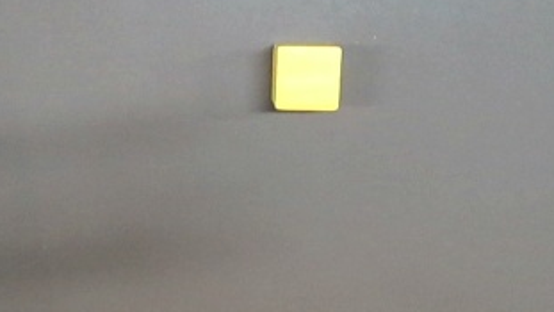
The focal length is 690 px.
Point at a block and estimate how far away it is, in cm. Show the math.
Pixel: (307, 79)
Edges: (271, 78), (341, 78)
Apparent span = 341 - 271 = 70 px
Real span: about 5.4 cm
Depth = focal length * real span / apparent span = 690 * 5.4 / 70 = 53.2 cm
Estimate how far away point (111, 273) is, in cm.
62.7
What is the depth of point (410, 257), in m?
0.62
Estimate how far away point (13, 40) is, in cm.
57.7
